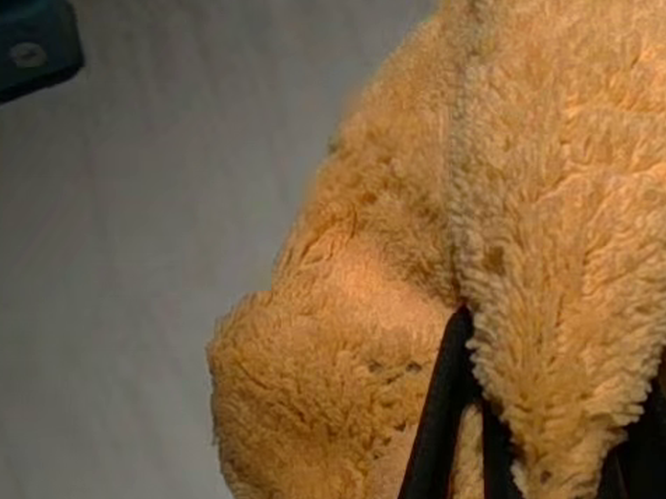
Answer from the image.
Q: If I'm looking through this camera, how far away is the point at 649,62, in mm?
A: 98 mm
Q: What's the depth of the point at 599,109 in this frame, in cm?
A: 9.7 cm
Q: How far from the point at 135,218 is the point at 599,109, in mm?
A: 278 mm
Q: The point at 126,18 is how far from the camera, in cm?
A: 42.2 cm
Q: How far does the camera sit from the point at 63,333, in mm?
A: 333 mm
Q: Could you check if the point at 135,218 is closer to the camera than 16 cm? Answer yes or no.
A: no
